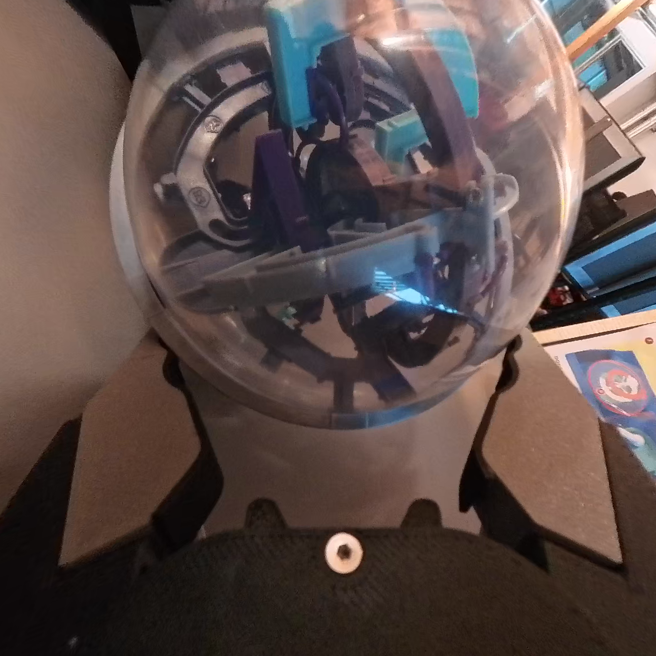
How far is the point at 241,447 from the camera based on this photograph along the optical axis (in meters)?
0.156

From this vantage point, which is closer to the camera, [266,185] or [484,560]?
[484,560]

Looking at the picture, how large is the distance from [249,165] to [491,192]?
0.058 meters

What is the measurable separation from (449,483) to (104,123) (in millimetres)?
337

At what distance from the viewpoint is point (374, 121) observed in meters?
0.073

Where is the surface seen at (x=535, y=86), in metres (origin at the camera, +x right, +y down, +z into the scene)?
(0.050, -0.057, 0.074)

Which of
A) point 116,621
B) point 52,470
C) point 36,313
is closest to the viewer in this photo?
point 116,621

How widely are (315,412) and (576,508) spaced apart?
0.066m

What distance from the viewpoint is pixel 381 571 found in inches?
1.81

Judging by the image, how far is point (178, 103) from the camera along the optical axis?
8.3cm

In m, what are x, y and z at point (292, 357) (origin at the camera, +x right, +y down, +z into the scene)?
(-0.010, 0.009, 0.088)

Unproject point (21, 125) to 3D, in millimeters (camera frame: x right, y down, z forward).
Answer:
(-139, -91, 153)

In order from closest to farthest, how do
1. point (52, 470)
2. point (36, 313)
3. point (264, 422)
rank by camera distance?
point (52, 470), point (36, 313), point (264, 422)

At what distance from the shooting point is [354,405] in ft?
0.309

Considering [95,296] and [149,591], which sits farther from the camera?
[95,296]

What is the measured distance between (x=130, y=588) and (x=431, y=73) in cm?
11.1

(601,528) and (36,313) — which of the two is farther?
(36,313)

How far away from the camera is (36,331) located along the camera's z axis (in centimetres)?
12.6

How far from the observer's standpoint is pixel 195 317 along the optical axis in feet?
0.292

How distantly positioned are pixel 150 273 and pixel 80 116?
14.7 cm

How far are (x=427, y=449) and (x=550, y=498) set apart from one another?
20.7cm

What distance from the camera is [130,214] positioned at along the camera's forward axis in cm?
8.9

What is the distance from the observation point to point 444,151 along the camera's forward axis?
7.1cm
